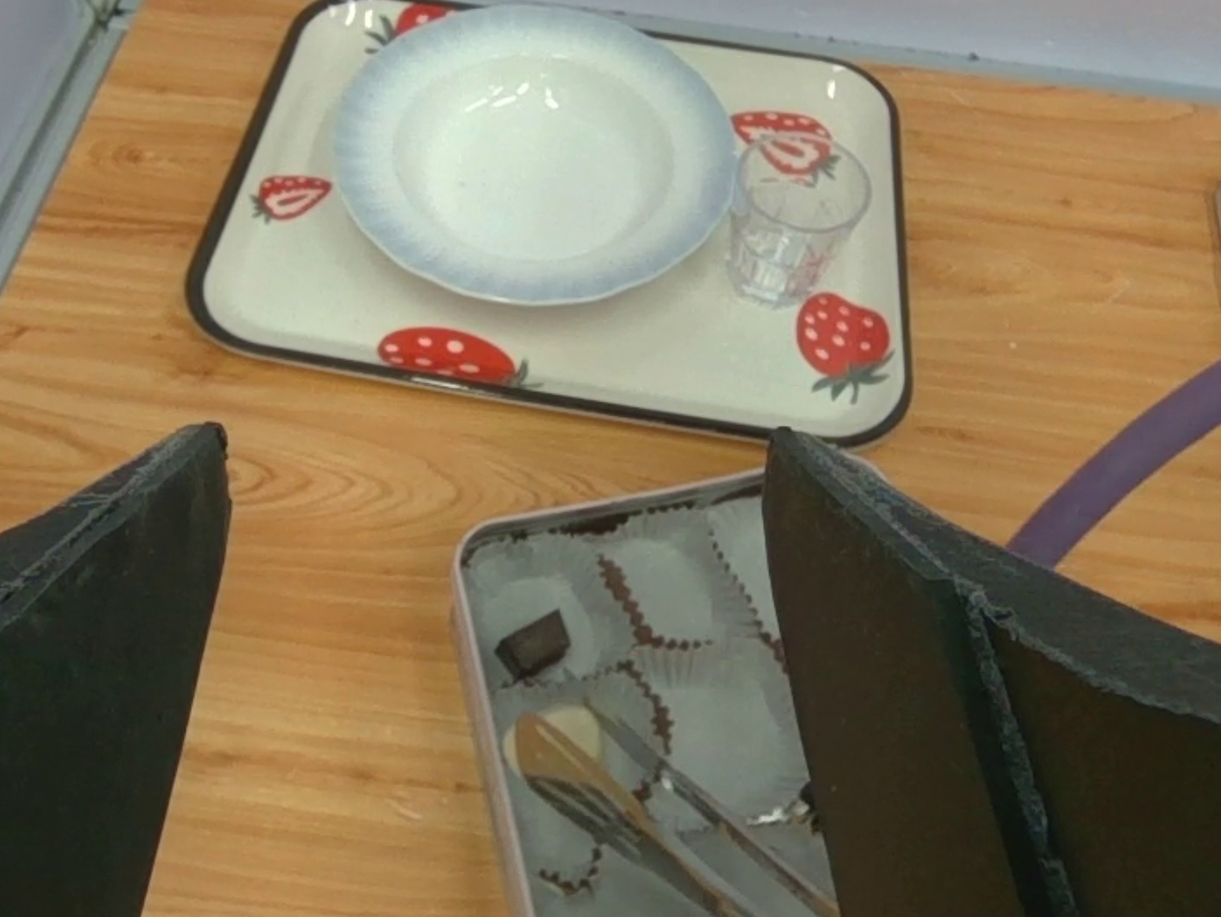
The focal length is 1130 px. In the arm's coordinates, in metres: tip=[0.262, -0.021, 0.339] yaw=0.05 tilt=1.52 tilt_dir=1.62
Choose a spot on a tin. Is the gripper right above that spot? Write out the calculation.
Tin: at (491, 557)
Going straight down, the gripper lands at: (458, 912)
Error right in the picture ≈ 0.009 m
Error up in the picture ≈ 0.130 m
Picture right, in the arm's axes = (cos(yaw), sin(yaw)) = (cos(0.05), sin(0.05)) = (0.999, 0.050)
Picture up, in the arm's axes = (-sin(yaw), cos(yaw)) = (-0.050, 0.999)
Move = error right * picture right + error up * picture up = 0.009 * (0.999, 0.050) + 0.130 * (-0.050, 0.999) = (0.002, 0.130) m
Goal = tip + move = (0.262, -0.021) + (0.002, 0.130) = (0.264, 0.109) m
Length of the move = sqrt(0.002^2 + 0.130^2) = 0.130 m
Lined up (within 0.02 m)? 0.130 >= 0.02, so no
